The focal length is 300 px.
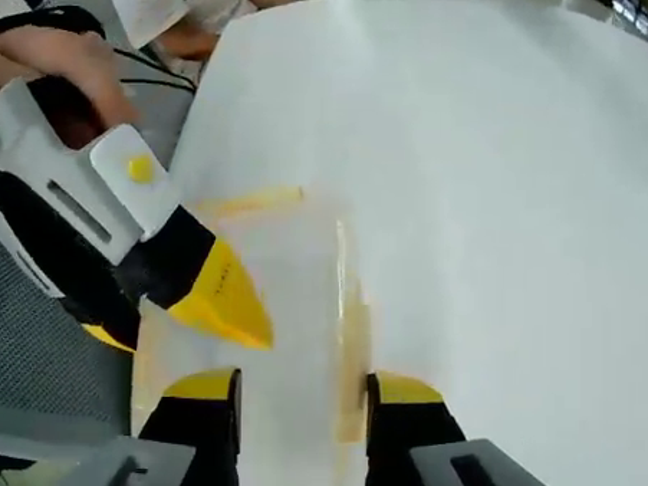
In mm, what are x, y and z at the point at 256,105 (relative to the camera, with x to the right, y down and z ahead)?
(-71, -149, 300)

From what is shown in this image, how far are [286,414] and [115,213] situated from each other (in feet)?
0.555

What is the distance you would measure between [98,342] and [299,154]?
0.846 feet

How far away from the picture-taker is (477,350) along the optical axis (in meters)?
0.174

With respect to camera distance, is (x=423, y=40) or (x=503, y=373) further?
(x=423, y=40)

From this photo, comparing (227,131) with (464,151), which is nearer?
(464,151)

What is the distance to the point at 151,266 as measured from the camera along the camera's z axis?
79mm

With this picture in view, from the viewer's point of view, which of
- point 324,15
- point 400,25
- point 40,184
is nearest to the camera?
point 40,184

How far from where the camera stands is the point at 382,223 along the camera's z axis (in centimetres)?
22.1

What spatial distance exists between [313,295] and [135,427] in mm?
195

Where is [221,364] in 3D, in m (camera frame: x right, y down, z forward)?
(-0.072, 0.089, 0.200)

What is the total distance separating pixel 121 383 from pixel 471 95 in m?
0.444

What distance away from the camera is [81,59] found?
58mm

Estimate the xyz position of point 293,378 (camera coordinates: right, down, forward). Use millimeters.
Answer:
(-19, 91, 189)

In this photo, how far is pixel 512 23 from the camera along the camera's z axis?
0.307 meters

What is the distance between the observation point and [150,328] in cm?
22.1

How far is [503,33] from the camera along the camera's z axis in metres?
0.296

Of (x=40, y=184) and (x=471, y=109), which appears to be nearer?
(x=40, y=184)

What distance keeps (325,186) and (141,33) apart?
619 millimetres

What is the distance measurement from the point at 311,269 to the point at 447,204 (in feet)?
0.373

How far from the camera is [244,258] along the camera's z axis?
0.230 metres

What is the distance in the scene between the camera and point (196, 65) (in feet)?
2.014

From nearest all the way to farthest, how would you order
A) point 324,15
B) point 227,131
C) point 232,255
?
point 232,255, point 227,131, point 324,15
